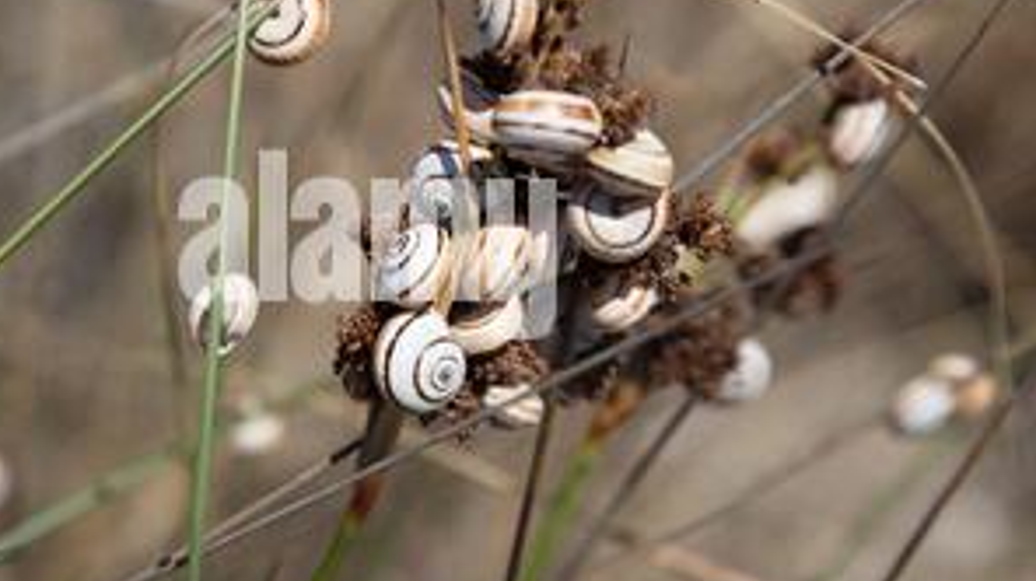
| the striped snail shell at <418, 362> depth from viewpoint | 15 inches |
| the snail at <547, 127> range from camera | 15 inches |
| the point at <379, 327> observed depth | 15 inches |
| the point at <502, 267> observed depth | 15 inches |
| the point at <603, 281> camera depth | 16 inches |
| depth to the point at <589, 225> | 15 inches |
